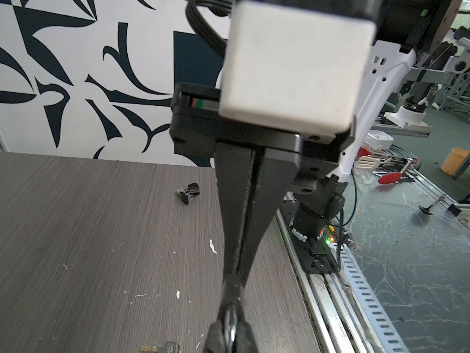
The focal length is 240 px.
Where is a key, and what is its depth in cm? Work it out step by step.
Pixel: (168, 351)
Endpoints: (140, 347), (180, 349)
Apparent size = sqrt((180 - 140)**2 + (349 - 347)**2) = 40 px
Actual size ~ 5.3 cm
Depth = focal length * actual size / apparent size = 240 * 5.3 / 40 = 31.8 cm
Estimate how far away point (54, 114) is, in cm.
62.5
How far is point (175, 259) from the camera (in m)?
0.429
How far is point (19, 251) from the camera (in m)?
0.399
